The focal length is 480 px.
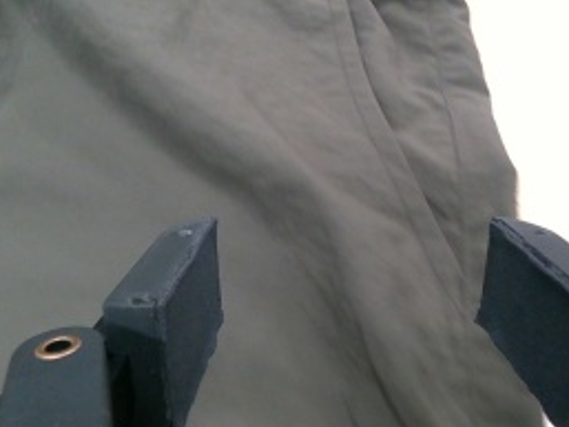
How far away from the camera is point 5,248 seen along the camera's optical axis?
164mm

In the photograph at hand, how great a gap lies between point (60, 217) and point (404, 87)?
0.435 ft

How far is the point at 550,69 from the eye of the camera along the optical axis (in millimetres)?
185

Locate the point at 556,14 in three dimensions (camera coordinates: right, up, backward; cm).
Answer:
(11.8, 8.7, -20.2)

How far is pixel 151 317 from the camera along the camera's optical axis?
67mm

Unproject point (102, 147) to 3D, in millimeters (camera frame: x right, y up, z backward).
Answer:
(-67, 25, -183)

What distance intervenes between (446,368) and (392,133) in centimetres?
8.7

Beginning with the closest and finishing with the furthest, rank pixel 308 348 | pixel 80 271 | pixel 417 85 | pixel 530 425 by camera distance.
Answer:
1. pixel 530 425
2. pixel 308 348
3. pixel 80 271
4. pixel 417 85

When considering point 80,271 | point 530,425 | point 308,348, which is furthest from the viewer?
point 80,271

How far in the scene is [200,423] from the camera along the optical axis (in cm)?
12.9

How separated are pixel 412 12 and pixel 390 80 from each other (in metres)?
0.044

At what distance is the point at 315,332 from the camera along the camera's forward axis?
0.419 feet

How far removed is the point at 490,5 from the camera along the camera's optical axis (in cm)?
21.0

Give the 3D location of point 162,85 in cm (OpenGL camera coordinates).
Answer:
(-4.6, 4.9, -18.7)

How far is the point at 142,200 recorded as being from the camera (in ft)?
0.559

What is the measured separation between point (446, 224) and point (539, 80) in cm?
8.2

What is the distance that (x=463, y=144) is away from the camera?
0.538 feet

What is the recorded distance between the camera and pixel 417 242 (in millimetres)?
143

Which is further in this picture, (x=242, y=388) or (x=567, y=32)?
(x=567, y=32)

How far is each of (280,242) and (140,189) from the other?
0.056 m

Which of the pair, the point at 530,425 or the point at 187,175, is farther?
the point at 187,175

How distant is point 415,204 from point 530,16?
0.117 m
